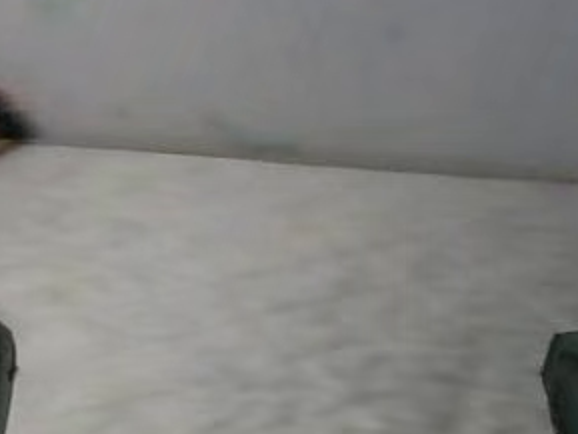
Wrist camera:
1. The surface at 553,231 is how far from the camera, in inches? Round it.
43
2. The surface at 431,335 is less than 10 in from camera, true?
No
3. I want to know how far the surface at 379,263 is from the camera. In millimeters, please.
1037
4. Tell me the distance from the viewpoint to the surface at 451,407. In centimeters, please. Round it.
78
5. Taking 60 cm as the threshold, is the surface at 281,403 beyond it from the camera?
Yes
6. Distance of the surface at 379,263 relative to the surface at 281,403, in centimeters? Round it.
30
